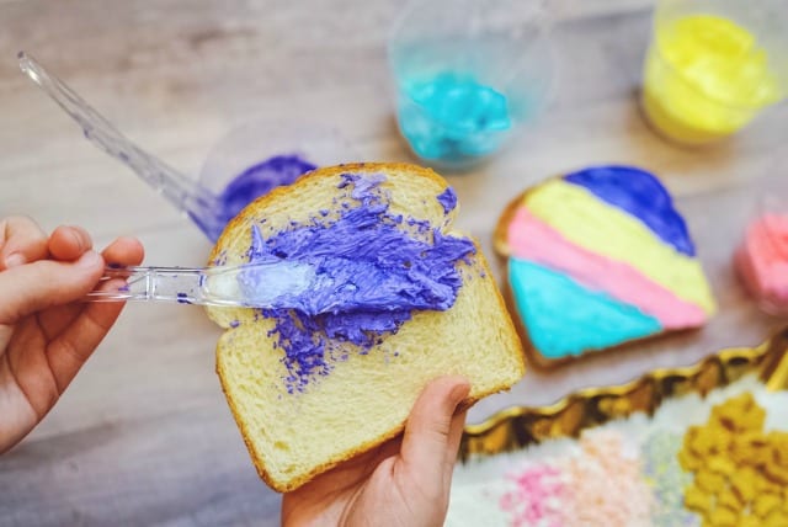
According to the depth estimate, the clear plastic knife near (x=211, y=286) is 458 mm from the camera.
